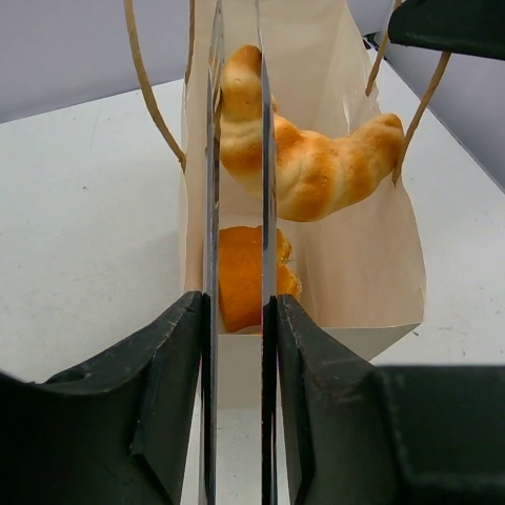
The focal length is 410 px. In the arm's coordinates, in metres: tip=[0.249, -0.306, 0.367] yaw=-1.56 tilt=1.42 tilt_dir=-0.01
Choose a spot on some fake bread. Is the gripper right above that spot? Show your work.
Fake bread: pixel (239, 241)
Where the gripper would land: (212, 433)
Gap right in the picture ≈ 0.017 m
Gap up in the picture ≈ 0.181 m
Picture right, in the arm's axes = (cos(yaw), sin(yaw)) = (cos(-1.56), sin(-1.56)) = (0.011, -1.000)
Picture up, in the arm's axes = (-sin(yaw), cos(yaw)) = (1.000, 0.011)
Move = gap right × picture right + gap up × picture up = 0.017 × (0.011, -1.000) + 0.181 × (1.000, 0.011) = (0.181, -0.015) m
Goal = tip + move = (0.249, -0.306) + (0.181, -0.015) = (0.430, -0.321) m
Distance to move = √(0.181² + (-0.015)²) = 0.182 m
Lined up (within 0.02 m)? 0.182 ≥ 0.02, so no
